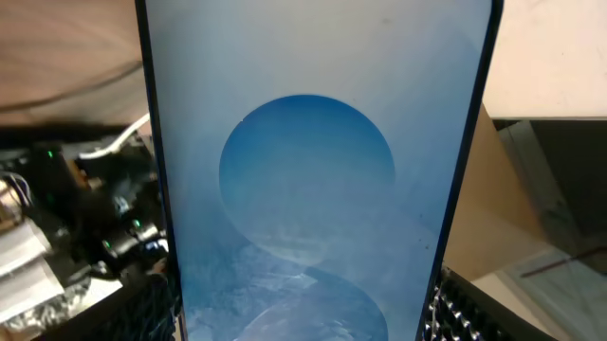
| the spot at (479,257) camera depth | 88.5 cm |
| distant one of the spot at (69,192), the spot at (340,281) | the spot at (69,192) |
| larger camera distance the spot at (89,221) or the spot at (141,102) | the spot at (141,102) |
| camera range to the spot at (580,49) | 45.5 cm |
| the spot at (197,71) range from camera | 7.2 cm |
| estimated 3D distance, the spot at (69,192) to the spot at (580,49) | 76.4 cm |
